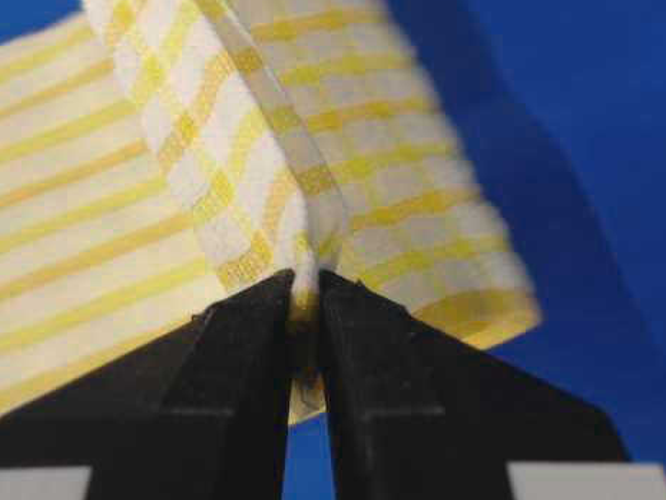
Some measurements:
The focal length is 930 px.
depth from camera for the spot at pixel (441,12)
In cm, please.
About 26 cm from the camera.

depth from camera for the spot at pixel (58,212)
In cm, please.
About 24 cm from the camera.

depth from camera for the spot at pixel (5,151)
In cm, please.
About 25 cm from the camera.

